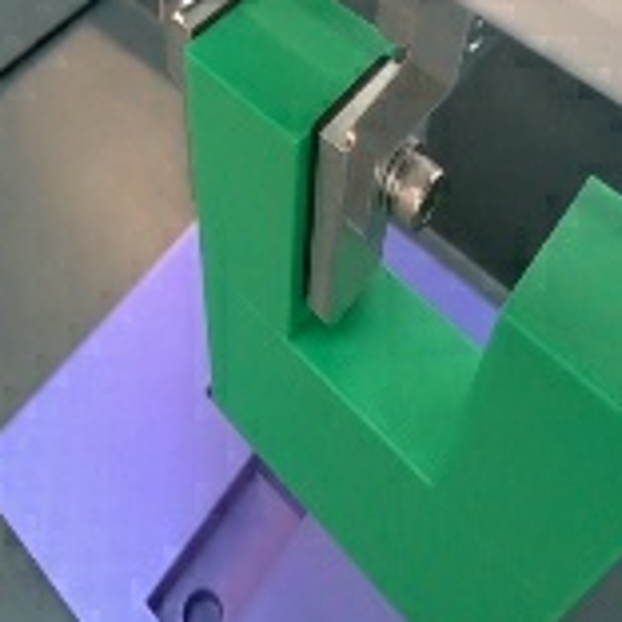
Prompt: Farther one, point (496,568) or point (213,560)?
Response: point (213,560)

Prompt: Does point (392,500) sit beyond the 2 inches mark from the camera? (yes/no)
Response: yes

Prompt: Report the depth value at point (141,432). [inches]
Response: 11.6 inches

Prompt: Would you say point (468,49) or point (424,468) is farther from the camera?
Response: point (424,468)

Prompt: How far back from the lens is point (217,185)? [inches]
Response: 5.4 inches

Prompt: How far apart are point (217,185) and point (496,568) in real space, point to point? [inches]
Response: 3.3 inches

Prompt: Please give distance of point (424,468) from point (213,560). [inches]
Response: 7.1 inches

